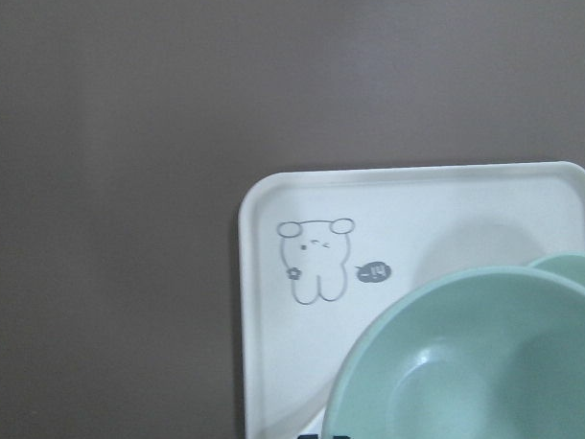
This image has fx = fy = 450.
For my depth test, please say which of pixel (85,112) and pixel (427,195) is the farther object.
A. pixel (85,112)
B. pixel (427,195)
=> B. pixel (427,195)
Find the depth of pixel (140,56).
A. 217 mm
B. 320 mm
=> B. 320 mm
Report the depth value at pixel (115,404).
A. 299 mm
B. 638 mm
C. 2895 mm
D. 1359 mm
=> A. 299 mm
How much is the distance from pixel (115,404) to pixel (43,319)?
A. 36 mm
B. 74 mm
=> B. 74 mm
